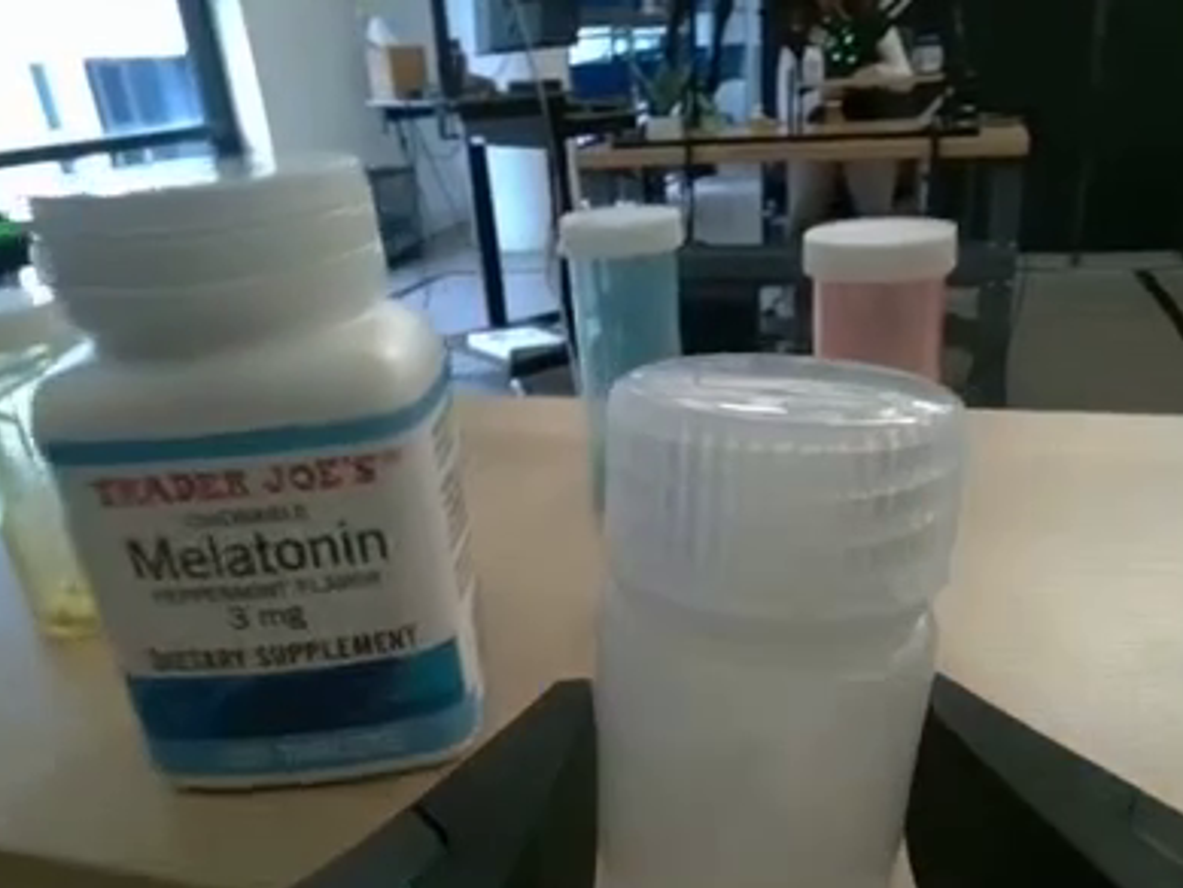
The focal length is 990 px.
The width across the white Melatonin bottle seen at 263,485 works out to 0.05 meters.
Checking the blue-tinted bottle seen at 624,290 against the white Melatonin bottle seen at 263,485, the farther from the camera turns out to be the blue-tinted bottle.
